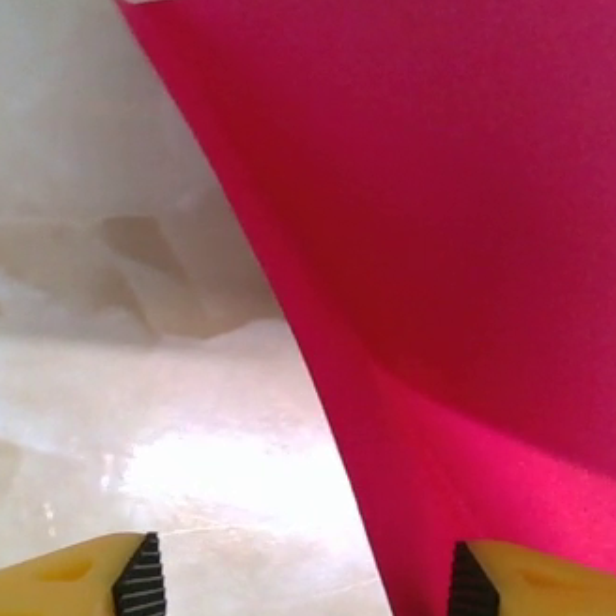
Query: Please report the distance between the fingertips and the paper at (524, 169). Answer in millimetres.
Result: 66 mm.
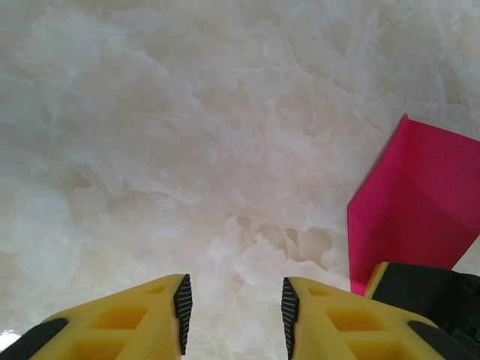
Query: Please report the distance between the fingertips and the pink paper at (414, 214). Answer in millimetres.
Result: 198 mm.
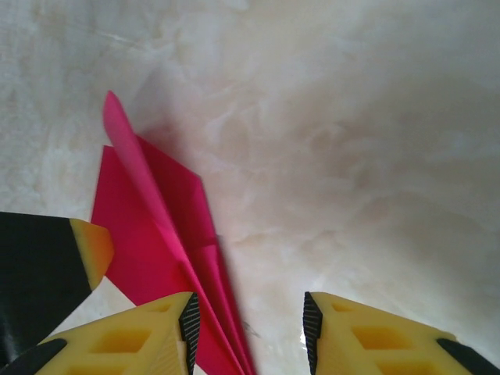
Query: Please report the distance between the fingertips and the paper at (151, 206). Answer in millimetres.
Result: 113 mm.
